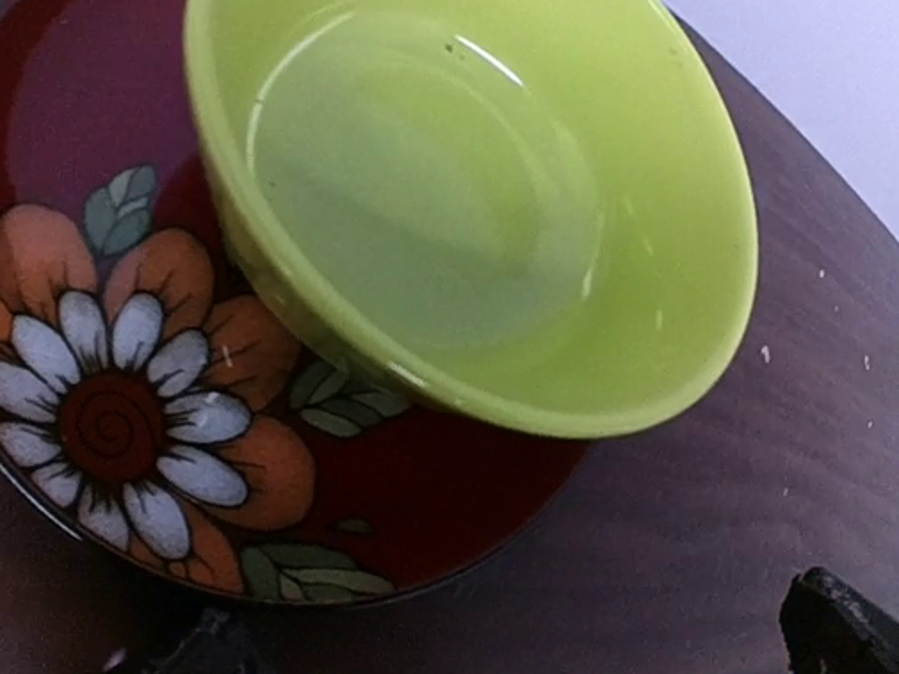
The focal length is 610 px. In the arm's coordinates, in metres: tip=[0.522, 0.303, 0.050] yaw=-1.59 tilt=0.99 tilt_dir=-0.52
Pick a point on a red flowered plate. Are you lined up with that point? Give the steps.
Red flowered plate: at (134, 386)
Where the gripper would land if lowered straight down: (440, 601)
Gap right in the picture ≈ -0.067 m
Gap up in the picture ≈ 0.033 m
Picture right, in the arm's axes = (cos(yaw), sin(yaw)) = (cos(-1.59), sin(-1.59)) = (-0.019, -1.000)
Picture up, in the arm's axes = (-sin(yaw), cos(yaw)) = (1.000, -0.019)
Move = gap right × picture right + gap up × picture up = -0.067 × (-0.019, -1.000) + 0.033 × (1.000, -0.019) = (0.034, 0.066) m
Target = tip + move = (0.522, 0.303) + (0.034, 0.066) = (0.556, 0.369) m
Distance to move = √(0.034² + 0.066²) = 0.074 m
Lined up (within 0.02 m)? 0.074 ≥ 0.02, so no
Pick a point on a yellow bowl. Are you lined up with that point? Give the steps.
Yellow bowl: at (474, 164)
Where the gripper would land if lowered straight down: (440, 601)
Gap right in the picture ≈ -0.004 m
Gap up in the picture ≈ 0.098 m
Picture right, in the arm's axes = (cos(yaw), sin(yaw)) = (cos(-1.59), sin(-1.59)) = (-0.019, -1.000)
Picture up, in the arm's axes = (-sin(yaw), cos(yaw)) = (1.000, -0.019)
Move = gap right × picture right + gap up × picture up = -0.004 × (-0.019, -1.000) + 0.098 × (1.000, -0.019) = (0.098, 0.002) m
Target = tip + move = (0.522, 0.303) + (0.098, 0.002) = (0.620, 0.305) m
Distance to move = √(0.098² + 0.002²) = 0.098 m
Lined up (within 0.02 m)? 0.098 ≥ 0.02, so no
